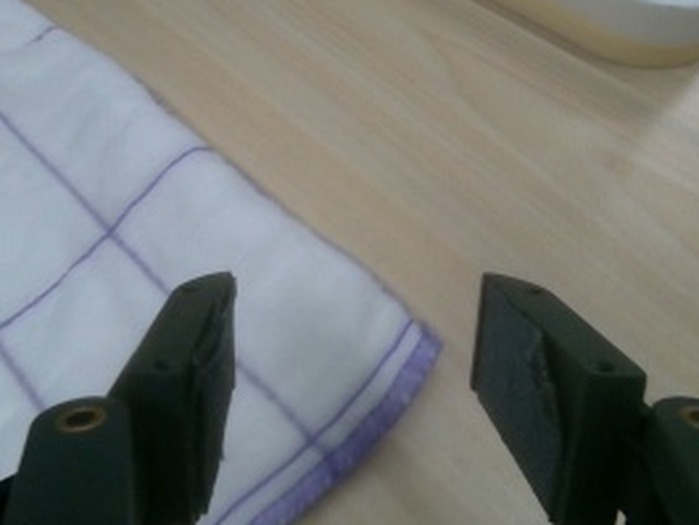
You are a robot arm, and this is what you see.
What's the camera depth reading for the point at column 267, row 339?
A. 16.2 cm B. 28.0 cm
A.

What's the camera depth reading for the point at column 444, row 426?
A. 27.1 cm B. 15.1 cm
B.

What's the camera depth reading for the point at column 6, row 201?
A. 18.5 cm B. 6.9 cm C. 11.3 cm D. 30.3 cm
A.

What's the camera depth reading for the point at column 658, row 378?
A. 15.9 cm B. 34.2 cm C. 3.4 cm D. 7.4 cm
A.

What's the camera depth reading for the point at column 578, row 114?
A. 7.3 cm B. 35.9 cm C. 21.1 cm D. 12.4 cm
C.

